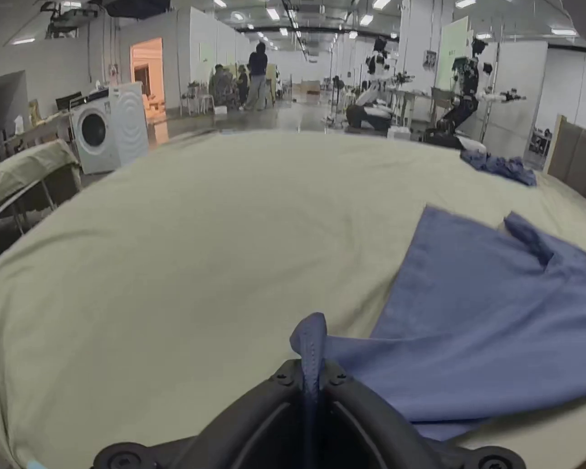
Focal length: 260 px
As far as I can tell, the surface at 127,110 is 81.6 inches from the camera.
The picture puts the surface at 293,185 at a depth of 19.6 inches.
As far as I can tell, the surface at 168,186 is 20.2 inches from the camera.
The surface at 467,198 sits 19.2 inches from the camera.
The camera's distance to the surface at 347,142 comes out to 34.2 inches.
Relative to the camera, the surface at 306,449 sits at a depth of 3.2 inches.
Going straight from the surface at 293,185 to the surface at 168,186 covers 10.5 inches.
